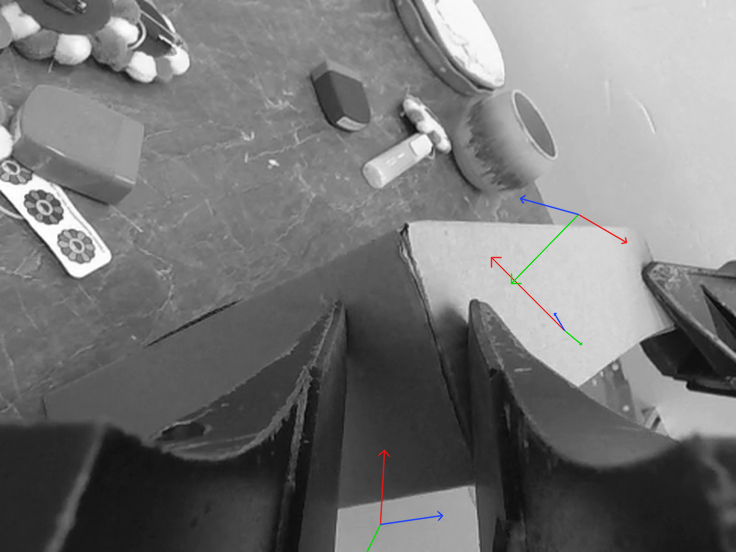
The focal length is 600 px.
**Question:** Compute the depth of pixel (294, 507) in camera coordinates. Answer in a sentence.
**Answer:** Relative to the camera, pixel (294, 507) sits at a depth of 8.7 cm.

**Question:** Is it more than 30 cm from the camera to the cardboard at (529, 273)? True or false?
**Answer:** False

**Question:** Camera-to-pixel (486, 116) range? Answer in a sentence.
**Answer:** From where the picture was taken, pixel (486, 116) is about 58.4 cm away.

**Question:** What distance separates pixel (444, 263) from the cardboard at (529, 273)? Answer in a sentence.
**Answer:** The 3D distance between pixel (444, 263) and the cardboard at (529, 273) comes to 5.3 cm.

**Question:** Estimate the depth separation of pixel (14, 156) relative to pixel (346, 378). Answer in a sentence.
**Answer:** The difference in camera distance, pixel (14, 156) minus pixel (346, 378), is 12.9 cm.

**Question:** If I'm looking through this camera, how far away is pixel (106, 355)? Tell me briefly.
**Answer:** The camera is separated from pixel (106, 355) by 27.0 cm.

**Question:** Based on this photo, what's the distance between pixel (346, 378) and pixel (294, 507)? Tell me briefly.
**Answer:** From pixel (346, 378) to pixel (294, 507) it is 5.3 cm.

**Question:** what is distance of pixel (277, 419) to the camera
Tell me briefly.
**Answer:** The scene depth at pixel (277, 419) is 8.2 cm.

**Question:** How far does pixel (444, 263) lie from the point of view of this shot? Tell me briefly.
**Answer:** In camera coordinates, pixel (444, 263) has a depth of 15.1 cm.

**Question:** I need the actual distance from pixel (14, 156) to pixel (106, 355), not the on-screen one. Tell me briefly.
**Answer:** The distance separating pixel (14, 156) and pixel (106, 355) is roughly 9.6 cm.

